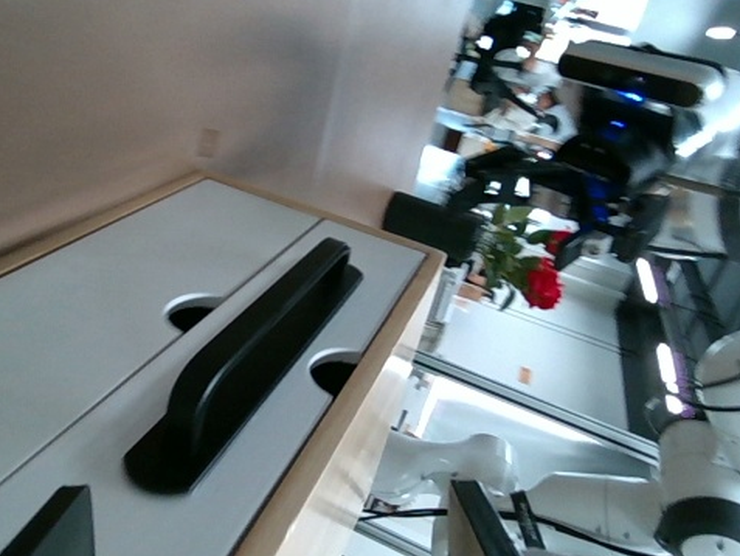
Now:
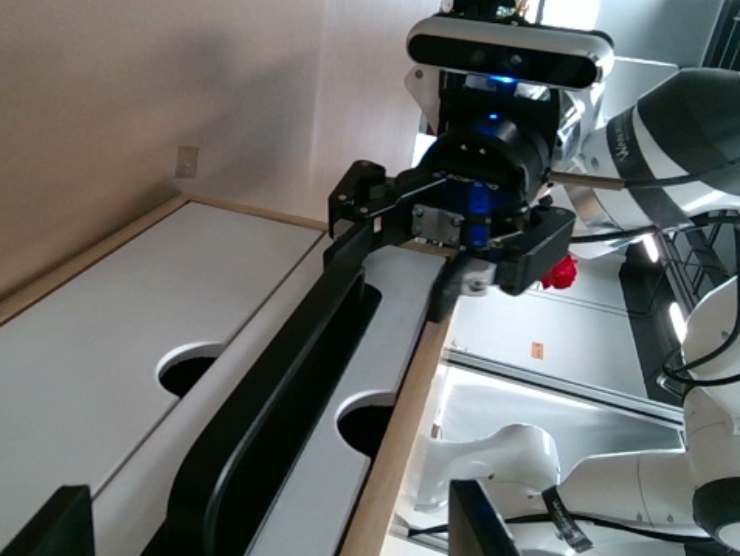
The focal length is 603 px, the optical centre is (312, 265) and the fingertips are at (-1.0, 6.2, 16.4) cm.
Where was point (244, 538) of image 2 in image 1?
[223, 437]
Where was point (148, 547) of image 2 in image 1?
[150, 431]
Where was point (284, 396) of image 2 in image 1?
[266, 340]
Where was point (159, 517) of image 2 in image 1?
[158, 415]
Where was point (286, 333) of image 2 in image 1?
[276, 289]
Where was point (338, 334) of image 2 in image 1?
[320, 301]
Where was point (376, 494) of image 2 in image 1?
[332, 422]
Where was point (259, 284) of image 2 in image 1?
[260, 254]
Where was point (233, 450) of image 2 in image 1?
[222, 367]
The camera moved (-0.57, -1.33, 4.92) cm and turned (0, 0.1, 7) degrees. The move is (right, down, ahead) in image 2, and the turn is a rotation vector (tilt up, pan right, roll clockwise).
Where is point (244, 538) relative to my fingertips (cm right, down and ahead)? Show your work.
In image 1: (223, 437)
Lens distortion: small
With the camera's turn undone = (223, 437) rotated by (0, -0.1, -7) degrees = (244, 447)
Parallax in y = 447 − 538 = -91 px
Pixels from centre = 447 − 265 = 182 px
Depth = (focal length × move down − pixels from centre × move ahead) / parallax = (603 × (-1.33) − 182 × 4.92) / (-91) = (-801.99 − 895.44) / (-91) = -1697.43 / (-91) = 18.7 cm
Right of the camera = (x − centre x) × depth / focal length = (244 − 312) × 18.7 / 603 = -2.1 cm
Down from the camera = (y − centre y) × depth / focal length = (538 − 265) × 18.7 / 603 = 8.5 cm
From the fingertips = (right, down, depth) − fingertips = (-2.1, 8.5, 18.7) − (-1.0, 6.2, 16.4) = (-1.1, 2.3, 2.3) cm
Is that point where the fingertips would close? no
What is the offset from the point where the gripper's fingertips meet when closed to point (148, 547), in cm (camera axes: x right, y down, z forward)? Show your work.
In image 1: (150, 431)
Lens distortion: small
With the camera's turn undone = (150, 431) rotated by (0, -0.1, -7) degrees = (170, 450)
Parallax in y = 450 − 547 = -97 px
Pixels from centre = 450 − 265 = 185 px
Depth = (focal length × move down − pixels from centre × move ahead) / parallax = (603 × (-1.33) − 185 × 4.92) / (-97) = (-801.99 − 910.2) / (-97) = -1712.19 / (-97) = 17.7 cm
Right of the camera = (x − centre x) × depth / focal length = (148 − 312) × 17.7 / 603 = -4.8 cm
Down from the camera = (y − centre y) × depth / focal length = (547 − 265) × 17.7 / 603 = 8.3 cm
From the fingertips = (right, down, depth) − fingertips = (-4.8, 8.3, 17.7) − (-1.0, 6.2, 16.4) = (-3.8, 2.1, 1.3) cm
Is that point where the fingertips would close? no
